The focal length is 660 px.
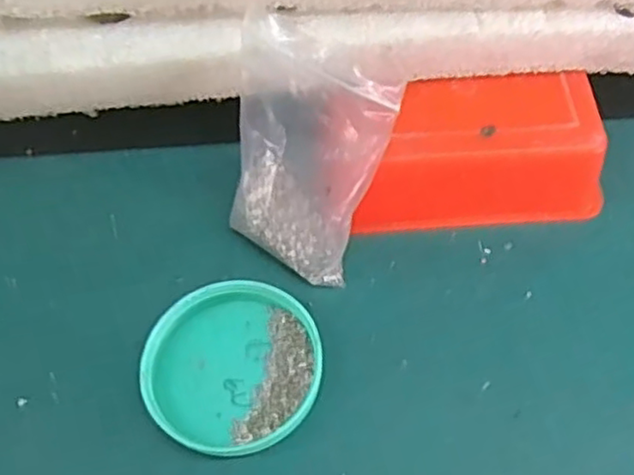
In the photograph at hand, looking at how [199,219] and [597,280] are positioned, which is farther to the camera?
[199,219]

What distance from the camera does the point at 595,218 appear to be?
0.962 feet

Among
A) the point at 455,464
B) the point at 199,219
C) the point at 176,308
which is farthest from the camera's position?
the point at 199,219

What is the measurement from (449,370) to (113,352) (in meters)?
0.138

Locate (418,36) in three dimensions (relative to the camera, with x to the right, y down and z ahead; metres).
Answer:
(0.041, -0.080, 0.263)

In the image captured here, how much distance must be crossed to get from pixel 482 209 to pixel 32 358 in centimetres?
19.9

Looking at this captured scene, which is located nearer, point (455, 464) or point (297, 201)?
point (455, 464)

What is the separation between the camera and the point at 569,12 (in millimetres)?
262

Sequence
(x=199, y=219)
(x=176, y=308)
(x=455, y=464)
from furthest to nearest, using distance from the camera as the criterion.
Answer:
1. (x=199, y=219)
2. (x=176, y=308)
3. (x=455, y=464)

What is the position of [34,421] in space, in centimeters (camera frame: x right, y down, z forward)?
(-10.7, 7.1, 26.4)

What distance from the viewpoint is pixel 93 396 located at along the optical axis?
26.8cm

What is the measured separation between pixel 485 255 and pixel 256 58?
12.6cm

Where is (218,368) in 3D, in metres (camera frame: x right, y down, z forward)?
(-0.039, 0.052, 0.268)

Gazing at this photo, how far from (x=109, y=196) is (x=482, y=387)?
0.190 m

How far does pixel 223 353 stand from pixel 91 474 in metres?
0.064

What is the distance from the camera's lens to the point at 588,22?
10.25 inches

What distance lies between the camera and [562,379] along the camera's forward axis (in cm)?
25.7

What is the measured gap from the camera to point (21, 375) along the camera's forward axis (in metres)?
0.274

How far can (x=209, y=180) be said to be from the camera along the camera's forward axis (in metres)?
0.318

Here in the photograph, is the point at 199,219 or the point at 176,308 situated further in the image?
the point at 199,219

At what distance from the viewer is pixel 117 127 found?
0.331 meters

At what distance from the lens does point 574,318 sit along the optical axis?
27.0 cm

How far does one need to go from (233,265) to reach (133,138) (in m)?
0.087
